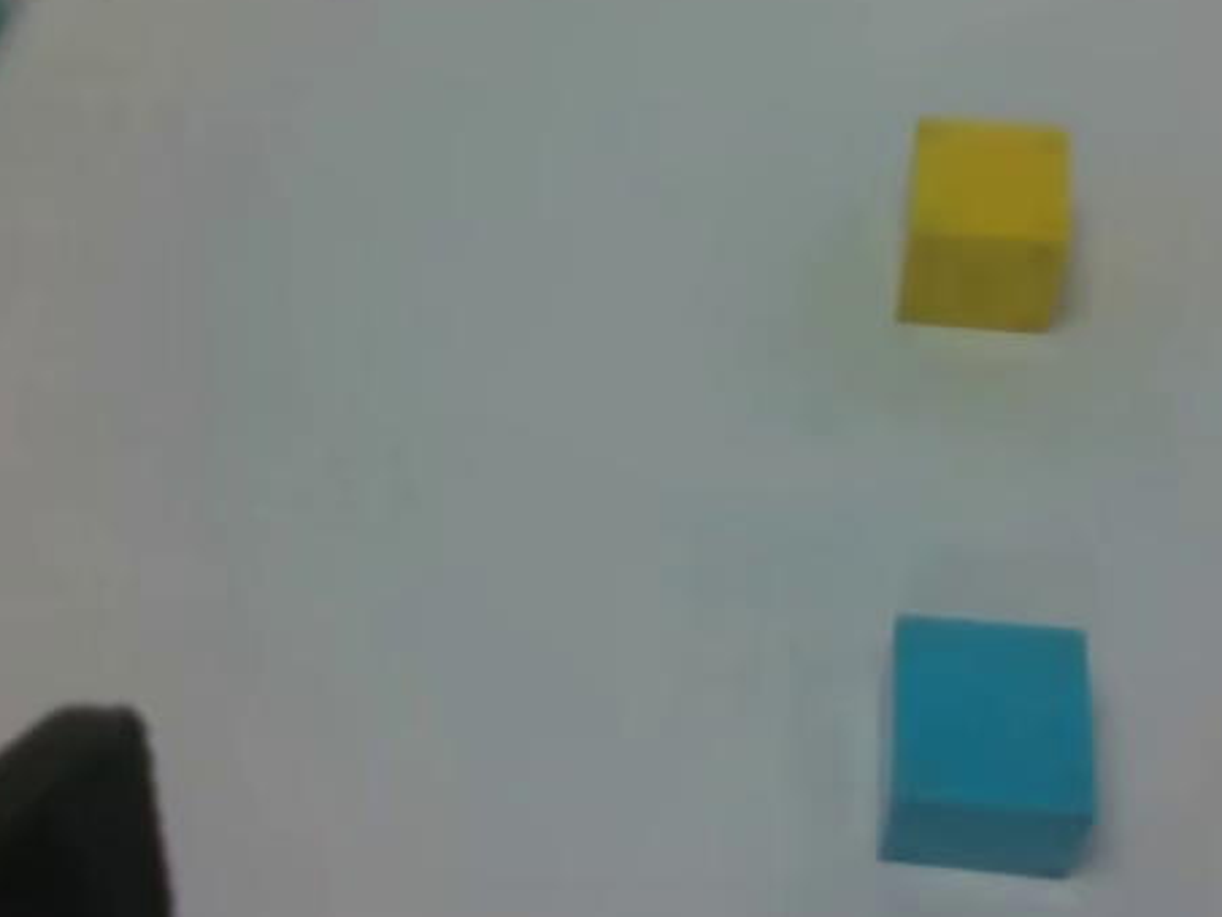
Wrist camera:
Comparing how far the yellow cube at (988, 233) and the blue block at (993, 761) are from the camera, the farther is the yellow cube.
